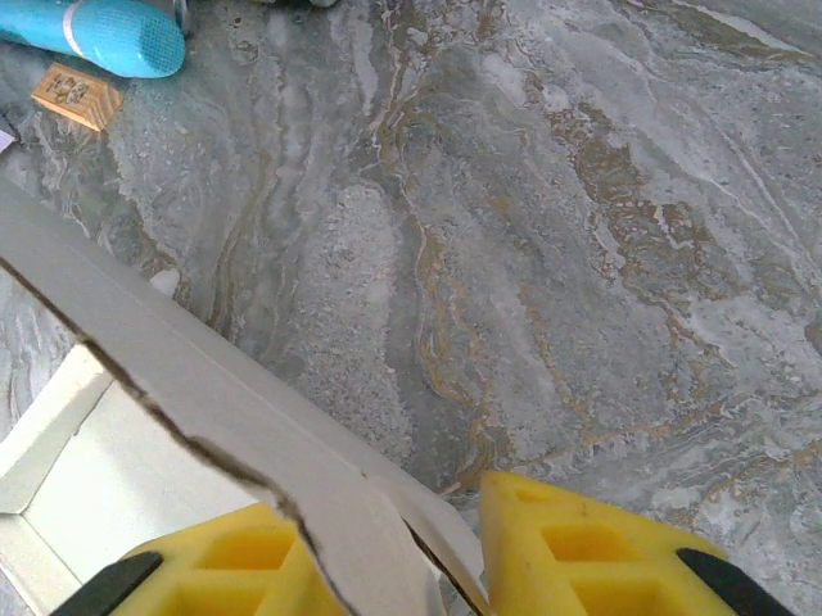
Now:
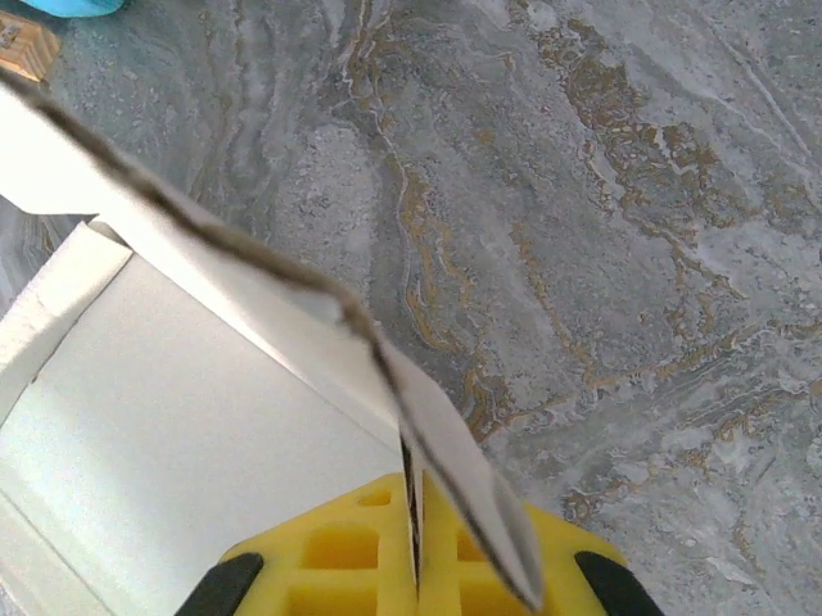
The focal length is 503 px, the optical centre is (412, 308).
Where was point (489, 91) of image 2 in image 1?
[505, 163]
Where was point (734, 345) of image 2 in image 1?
[722, 411]
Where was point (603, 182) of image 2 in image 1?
[605, 252]
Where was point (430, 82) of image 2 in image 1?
[452, 152]
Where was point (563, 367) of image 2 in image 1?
[562, 422]
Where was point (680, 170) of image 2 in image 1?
[677, 244]
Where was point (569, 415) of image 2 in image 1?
[566, 468]
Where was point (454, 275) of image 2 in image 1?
[464, 330]
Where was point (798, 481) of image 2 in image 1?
[781, 546]
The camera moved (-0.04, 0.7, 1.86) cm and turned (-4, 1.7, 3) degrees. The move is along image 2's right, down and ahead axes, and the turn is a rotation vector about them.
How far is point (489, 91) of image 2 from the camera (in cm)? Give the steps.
Same point in image 1: (505, 163)
Lens distortion: small
With the camera's turn undone = (505, 163) rotated by (4, -1.7, -3) degrees = (483, 121)
Shift in y = 121 − 91 = 30 px
Pixels from centre = 121 − 308 = -187 px
Depth = (focal length × move down − pixels from centre × move ahead) ÷ shift = (503 × 0.7 − (-187) × 1.86) ÷ 30 = (352.1 − (-347.82)) ÷ 30 = 699.92 ÷ 30 = 23.3 cm
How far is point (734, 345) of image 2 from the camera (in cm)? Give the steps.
Same point in image 1: (722, 411)
Lens distortion: small
With the camera's turn undone = (722, 411) rotated by (4, -1.7, -3) degrees = (703, 358)
Shift in x = 703 − 734 = -31 px
Pixels from centre = 703 − 412 = 291 px
Depth = (focal length × move right − pixels from centre × move ahead) ÷ shift = (503 × (-0.04) − 291 × 1.86) ÷ (-31) = (-20.12 − 541.26) ÷ (-31) = -561.38 ÷ (-31) = 18.1 cm
